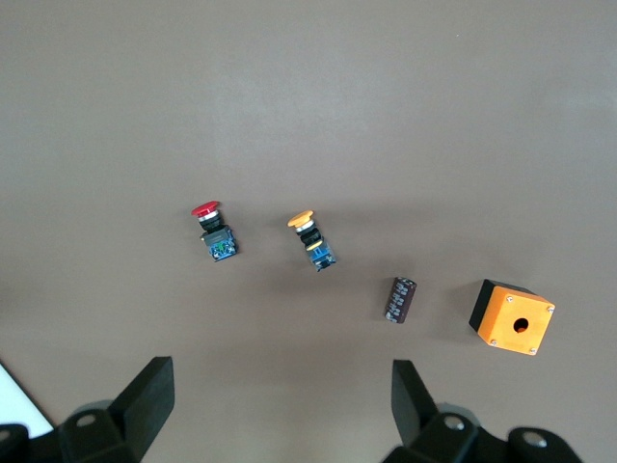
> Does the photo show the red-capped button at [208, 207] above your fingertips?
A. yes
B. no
A.
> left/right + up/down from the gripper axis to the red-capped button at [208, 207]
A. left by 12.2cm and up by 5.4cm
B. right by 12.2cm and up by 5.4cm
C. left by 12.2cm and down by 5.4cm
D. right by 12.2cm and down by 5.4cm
A.
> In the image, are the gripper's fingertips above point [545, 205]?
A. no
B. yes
A.
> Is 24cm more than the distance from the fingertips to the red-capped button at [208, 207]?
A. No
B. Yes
A.
